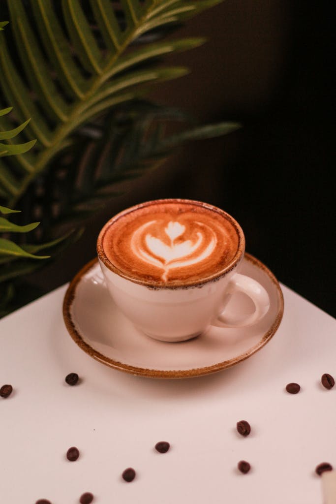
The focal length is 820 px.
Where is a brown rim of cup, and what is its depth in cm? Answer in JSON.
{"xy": [172, 284], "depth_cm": 50.8}
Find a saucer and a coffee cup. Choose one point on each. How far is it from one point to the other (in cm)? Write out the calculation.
Saucer: pixel (161, 355), depth ≈ 54.2 cm
Coffee cup: pixel (176, 268), depth ≈ 53.7 cm
Offset in the image plane ≈ 5.9 cm
Depth offset = 54.2 - 53.7 = 0.5 cm
Straight-line distance = √(offset in the image plane² + depth offset²) = √(5.9² + 0.5²) = 5.9 cm
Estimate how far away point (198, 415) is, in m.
0.517
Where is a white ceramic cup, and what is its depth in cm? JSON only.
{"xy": [183, 299], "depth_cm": 51.3}
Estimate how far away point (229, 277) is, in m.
0.528
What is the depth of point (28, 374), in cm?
55.1
